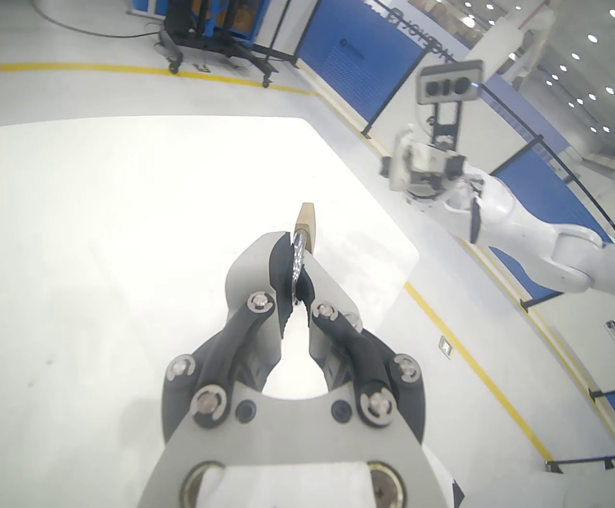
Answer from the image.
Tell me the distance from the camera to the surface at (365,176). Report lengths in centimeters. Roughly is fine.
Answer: 245
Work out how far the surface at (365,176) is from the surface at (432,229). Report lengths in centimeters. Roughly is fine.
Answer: 97
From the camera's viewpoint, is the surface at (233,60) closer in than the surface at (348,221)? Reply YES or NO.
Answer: NO.
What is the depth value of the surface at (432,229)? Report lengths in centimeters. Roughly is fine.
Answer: 257
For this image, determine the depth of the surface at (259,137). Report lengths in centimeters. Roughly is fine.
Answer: 59
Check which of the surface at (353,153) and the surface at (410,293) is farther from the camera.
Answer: surface at (353,153)
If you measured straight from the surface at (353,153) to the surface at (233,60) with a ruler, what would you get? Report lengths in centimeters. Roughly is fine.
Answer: 167
